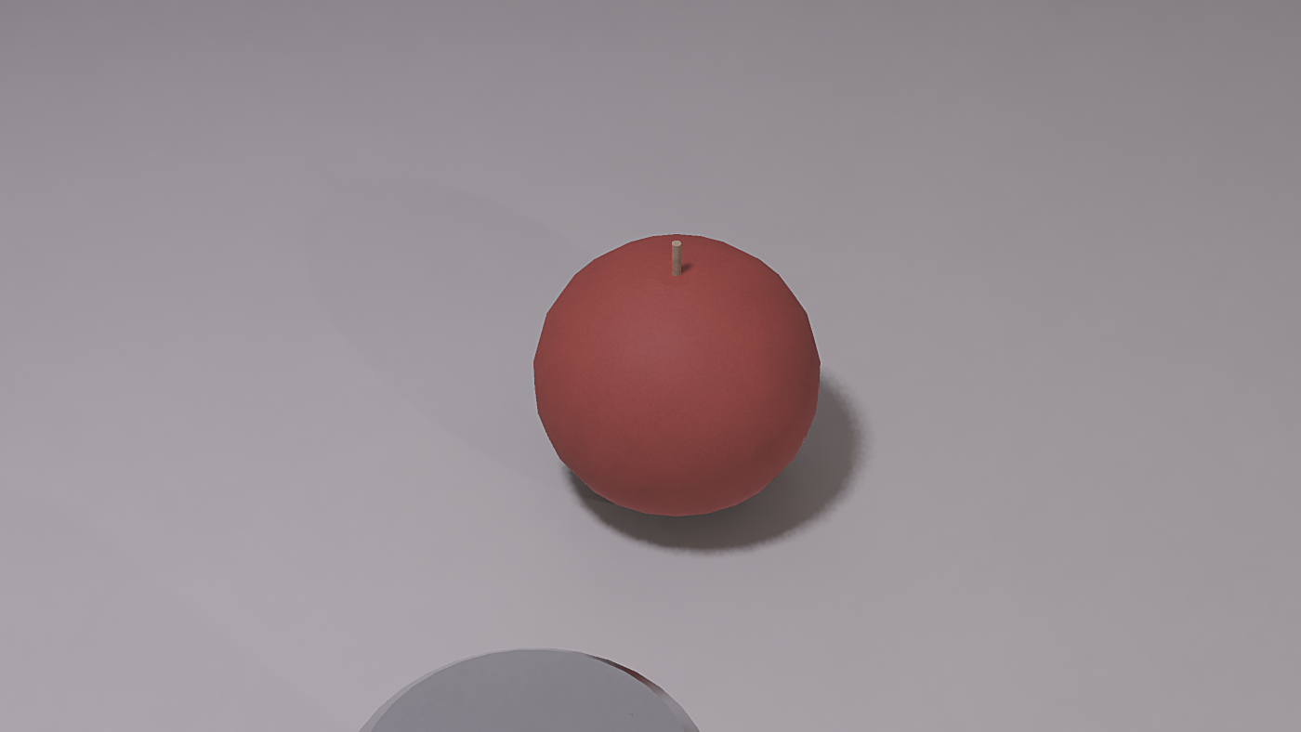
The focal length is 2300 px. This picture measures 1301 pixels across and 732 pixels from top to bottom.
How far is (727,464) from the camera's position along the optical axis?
0.611 metres

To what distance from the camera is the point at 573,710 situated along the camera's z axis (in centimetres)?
45.6

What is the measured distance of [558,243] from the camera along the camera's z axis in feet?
2.435

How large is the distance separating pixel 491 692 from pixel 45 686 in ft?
0.637

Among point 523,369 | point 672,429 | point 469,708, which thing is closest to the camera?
point 469,708

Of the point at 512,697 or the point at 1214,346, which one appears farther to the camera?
the point at 1214,346

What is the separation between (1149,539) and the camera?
0.641 meters

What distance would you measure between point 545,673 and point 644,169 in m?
0.334

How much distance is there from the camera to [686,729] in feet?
1.485

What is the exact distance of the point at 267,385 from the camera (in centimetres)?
69.2

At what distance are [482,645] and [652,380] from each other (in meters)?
0.085

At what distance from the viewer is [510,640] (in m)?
0.616

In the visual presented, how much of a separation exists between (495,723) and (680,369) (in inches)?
6.58

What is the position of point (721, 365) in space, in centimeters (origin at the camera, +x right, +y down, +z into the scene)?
(1.9, 0.0, 60.2)

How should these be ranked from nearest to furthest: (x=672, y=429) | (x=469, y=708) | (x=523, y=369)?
(x=469, y=708), (x=672, y=429), (x=523, y=369)

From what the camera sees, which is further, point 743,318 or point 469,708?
point 743,318

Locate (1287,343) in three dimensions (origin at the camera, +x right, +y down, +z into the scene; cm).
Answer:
(19.4, -0.7, 70.2)

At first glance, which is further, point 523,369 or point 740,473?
point 523,369

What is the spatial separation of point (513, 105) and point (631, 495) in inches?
8.77

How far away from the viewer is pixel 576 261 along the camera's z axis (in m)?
0.735

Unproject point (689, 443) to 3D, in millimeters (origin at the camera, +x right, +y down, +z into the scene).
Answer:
(10, 20, 604)

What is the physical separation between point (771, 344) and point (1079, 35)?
275 mm

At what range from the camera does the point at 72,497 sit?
25.89 inches
